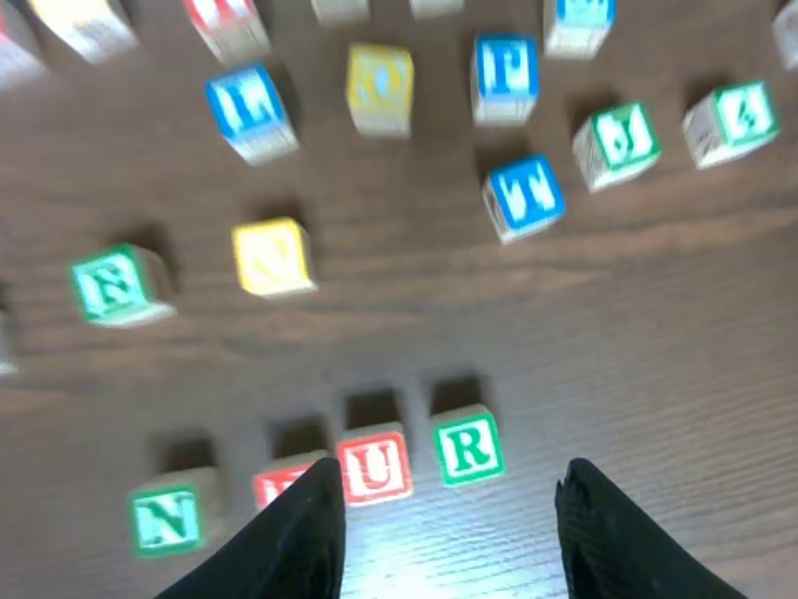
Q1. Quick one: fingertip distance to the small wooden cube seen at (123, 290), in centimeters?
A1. roughly 21.8 centimeters

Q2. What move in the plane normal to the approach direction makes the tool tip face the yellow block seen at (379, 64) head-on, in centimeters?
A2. left by 3.3 centimeters; up by 6.0 centimeters

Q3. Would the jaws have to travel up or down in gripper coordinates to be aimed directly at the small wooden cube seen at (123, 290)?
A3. down

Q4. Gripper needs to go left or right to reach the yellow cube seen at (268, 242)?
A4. left

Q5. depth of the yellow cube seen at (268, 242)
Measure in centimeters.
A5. roughly 25.5 centimeters

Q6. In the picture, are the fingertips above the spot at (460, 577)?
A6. yes

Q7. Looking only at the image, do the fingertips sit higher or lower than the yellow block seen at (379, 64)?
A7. lower

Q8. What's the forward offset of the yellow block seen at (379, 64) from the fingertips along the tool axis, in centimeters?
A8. roughly 21.8 centimeters

